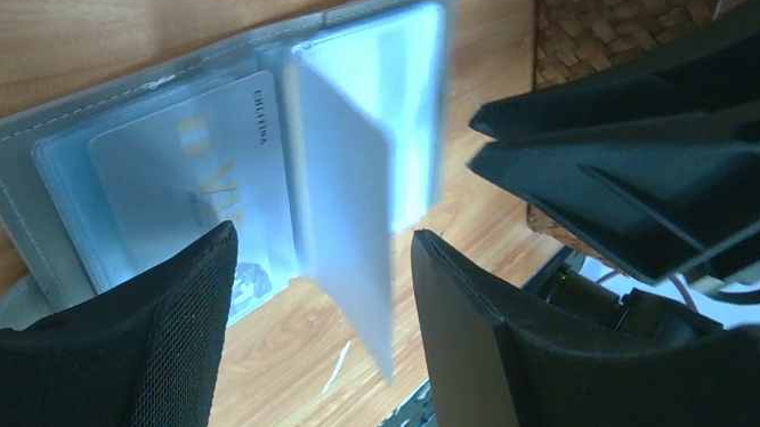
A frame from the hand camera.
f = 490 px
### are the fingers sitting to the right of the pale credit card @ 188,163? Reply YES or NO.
YES.

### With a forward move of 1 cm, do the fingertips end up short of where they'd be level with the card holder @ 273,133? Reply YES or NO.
YES.

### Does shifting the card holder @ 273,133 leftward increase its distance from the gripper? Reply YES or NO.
YES.

